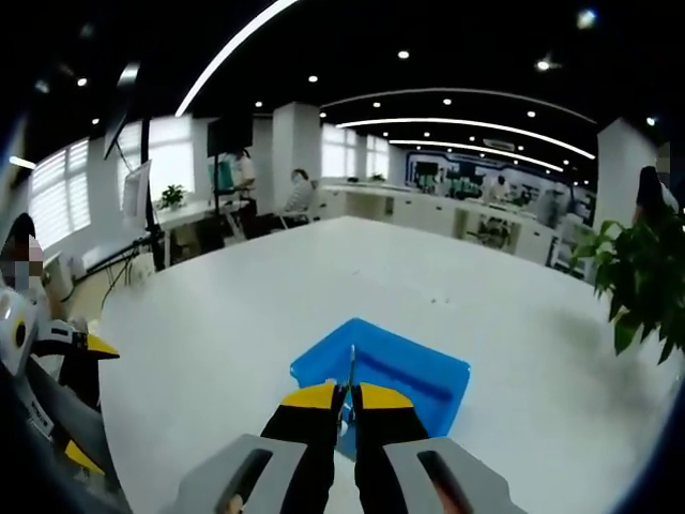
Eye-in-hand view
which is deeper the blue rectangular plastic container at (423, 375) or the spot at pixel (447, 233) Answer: the spot at pixel (447, 233)
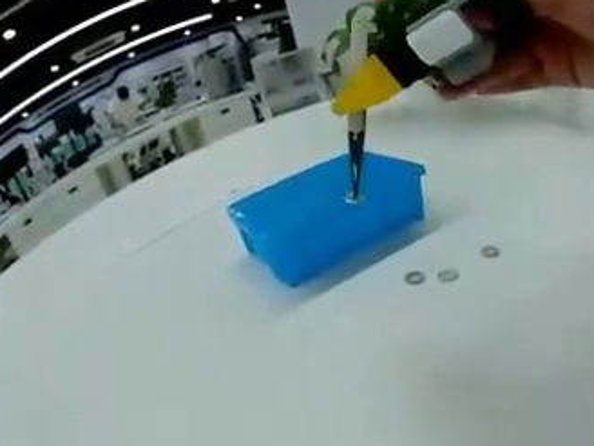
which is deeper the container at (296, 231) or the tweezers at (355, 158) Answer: the container
